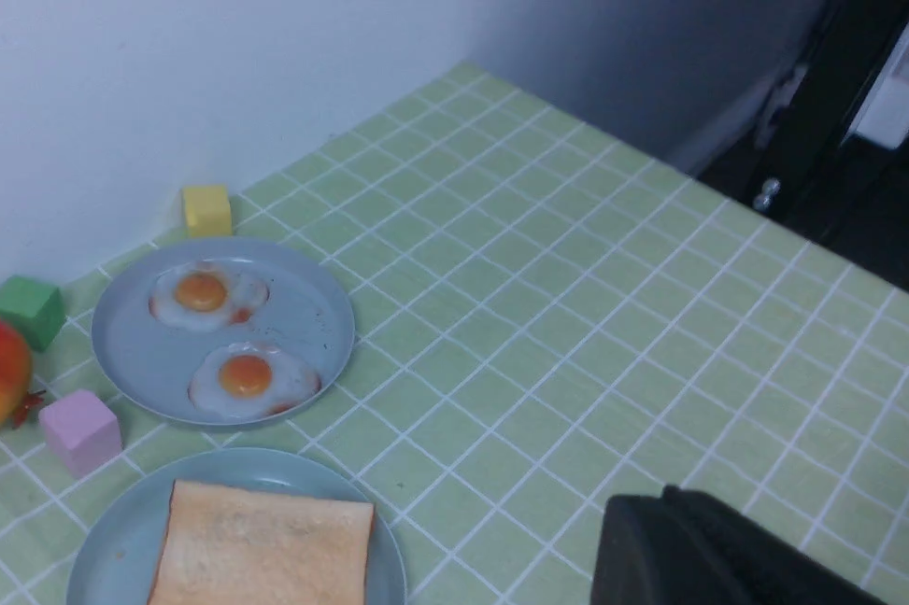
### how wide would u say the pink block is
4 centimeters.

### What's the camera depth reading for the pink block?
51 centimeters.

